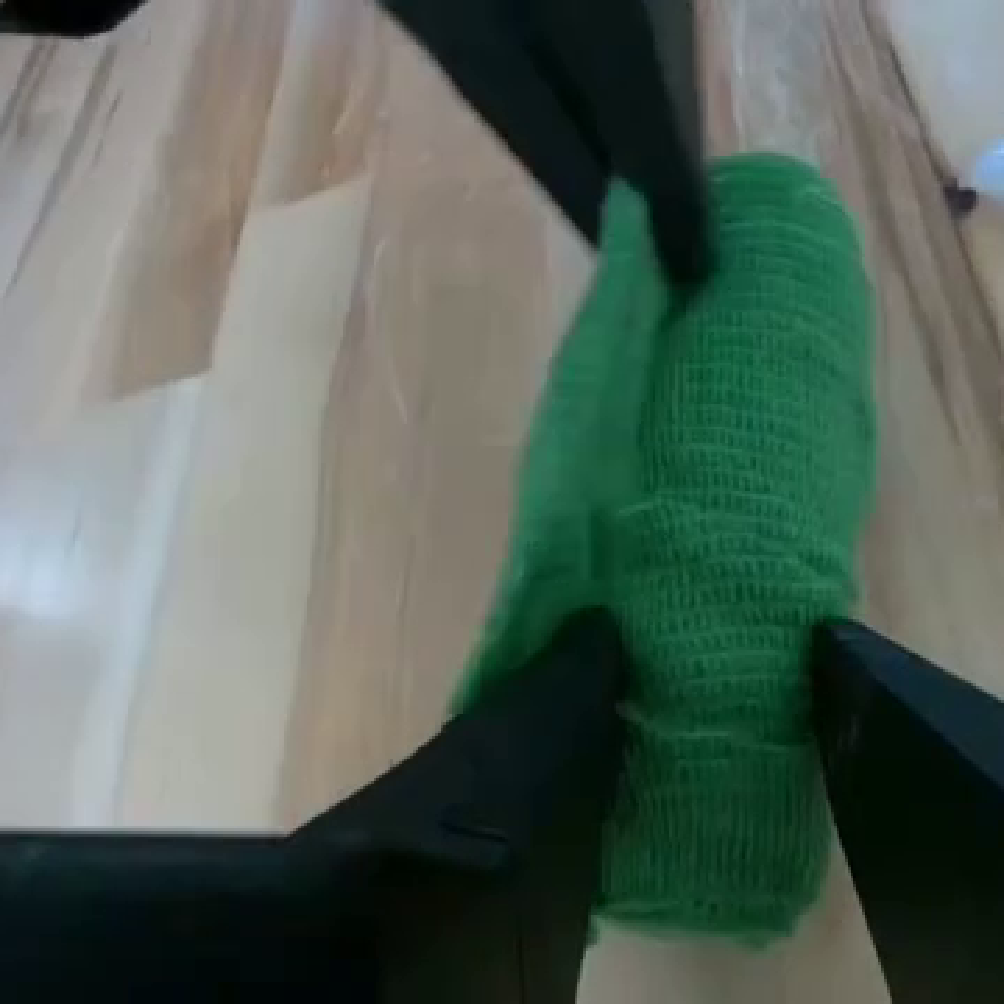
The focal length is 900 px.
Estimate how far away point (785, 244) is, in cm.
11.7
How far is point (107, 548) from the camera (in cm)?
18.5
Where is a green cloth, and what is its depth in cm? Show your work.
Position in the image: (698, 458)
Edge pixels: (627, 921), (714, 165)
Size in pixels = √((714 − 627)² + (921 − 165)²) = 761 px
Real size ≈ 9.4 cm
Distance = focal length × real size / size in pixels = 900 × 9.4 / 761 = 11.1 cm
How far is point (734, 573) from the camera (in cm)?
10.1
